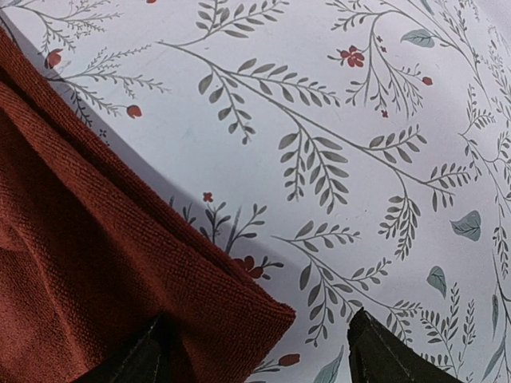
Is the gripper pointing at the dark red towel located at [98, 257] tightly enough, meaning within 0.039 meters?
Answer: Nope.
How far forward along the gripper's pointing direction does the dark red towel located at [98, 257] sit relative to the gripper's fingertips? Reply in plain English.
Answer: The approach depth from the fingertips to the dark red towel located at [98, 257] is about 5 millimeters.
